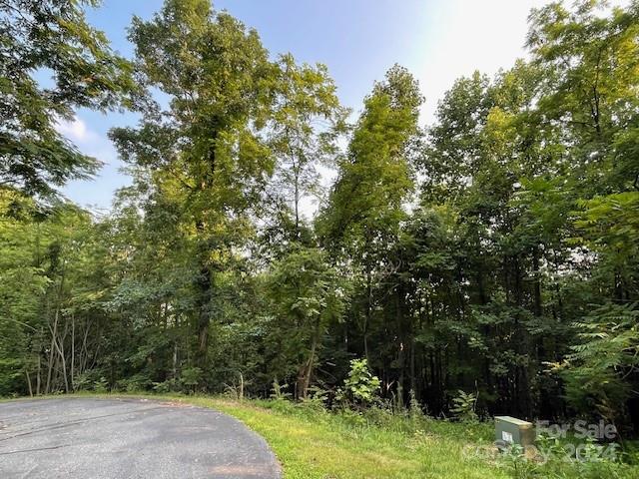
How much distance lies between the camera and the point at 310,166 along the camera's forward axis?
1052cm

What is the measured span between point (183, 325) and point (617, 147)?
1244cm

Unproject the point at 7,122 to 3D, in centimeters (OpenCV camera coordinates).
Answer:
(-416, -157, 495)

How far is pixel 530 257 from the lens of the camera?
12.1 meters

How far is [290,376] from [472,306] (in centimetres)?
630

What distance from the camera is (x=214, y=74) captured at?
37.6 feet

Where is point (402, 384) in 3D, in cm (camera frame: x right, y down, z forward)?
(317, 552, 1409)

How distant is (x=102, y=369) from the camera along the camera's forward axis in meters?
16.0

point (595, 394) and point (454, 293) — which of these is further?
point (454, 293)

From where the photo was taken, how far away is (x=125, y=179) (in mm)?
12773

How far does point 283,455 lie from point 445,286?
35.4ft

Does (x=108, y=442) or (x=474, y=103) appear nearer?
(x=108, y=442)

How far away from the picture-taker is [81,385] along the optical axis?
1541 centimetres

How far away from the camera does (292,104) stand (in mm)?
10133

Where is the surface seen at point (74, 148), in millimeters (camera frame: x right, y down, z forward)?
(-3625, -1351, 5484)

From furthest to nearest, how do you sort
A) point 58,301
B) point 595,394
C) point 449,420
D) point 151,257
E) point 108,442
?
point 58,301 > point 151,257 > point 449,420 > point 595,394 > point 108,442

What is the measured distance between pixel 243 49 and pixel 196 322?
345 inches

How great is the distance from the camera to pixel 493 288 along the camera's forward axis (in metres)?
13.3

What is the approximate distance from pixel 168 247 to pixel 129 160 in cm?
316

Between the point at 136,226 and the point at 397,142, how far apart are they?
368 inches

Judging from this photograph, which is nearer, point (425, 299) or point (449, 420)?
point (449, 420)

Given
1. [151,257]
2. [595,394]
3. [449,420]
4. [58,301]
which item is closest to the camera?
[595,394]

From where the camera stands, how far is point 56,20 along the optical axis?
16.5 feet
